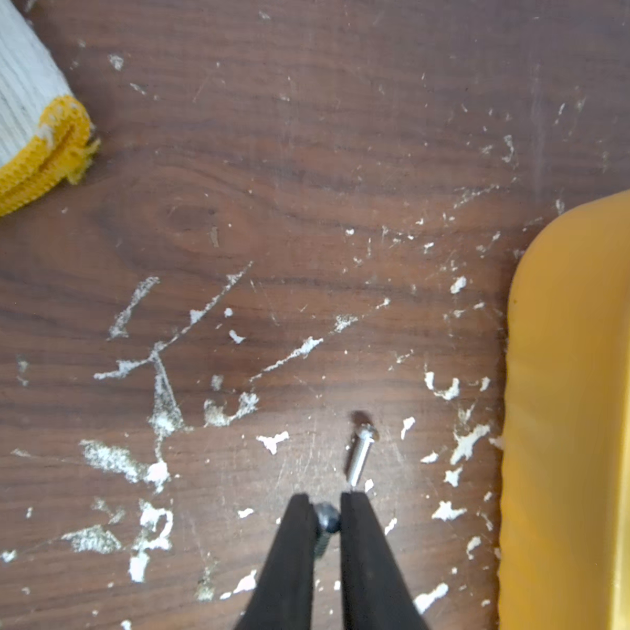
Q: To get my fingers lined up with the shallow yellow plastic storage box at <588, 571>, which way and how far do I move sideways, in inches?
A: Best guess: 3.0 in to the right.
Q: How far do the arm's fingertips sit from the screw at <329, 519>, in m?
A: It measures 0.006 m.
